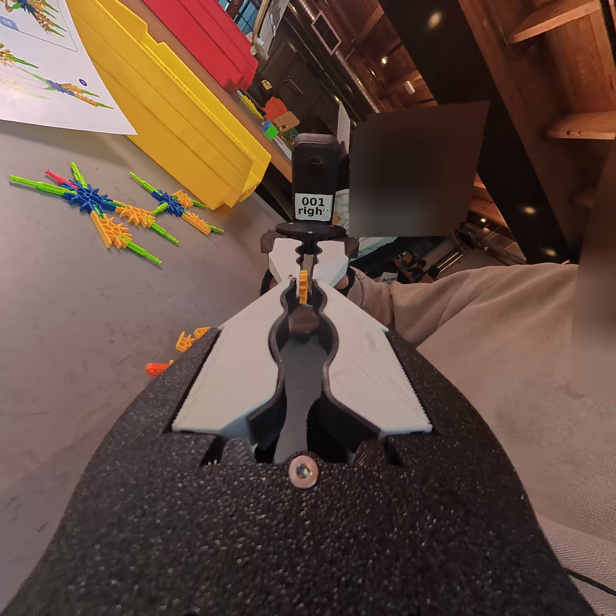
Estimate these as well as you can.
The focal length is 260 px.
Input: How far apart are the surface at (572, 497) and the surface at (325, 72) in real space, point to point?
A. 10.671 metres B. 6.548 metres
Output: B.
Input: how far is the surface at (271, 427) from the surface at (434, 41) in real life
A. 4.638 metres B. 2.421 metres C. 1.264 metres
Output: A.
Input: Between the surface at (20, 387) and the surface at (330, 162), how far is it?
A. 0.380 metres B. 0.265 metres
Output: B.
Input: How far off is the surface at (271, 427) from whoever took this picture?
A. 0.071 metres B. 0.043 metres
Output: A.
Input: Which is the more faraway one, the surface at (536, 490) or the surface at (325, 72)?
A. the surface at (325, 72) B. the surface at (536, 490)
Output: A.
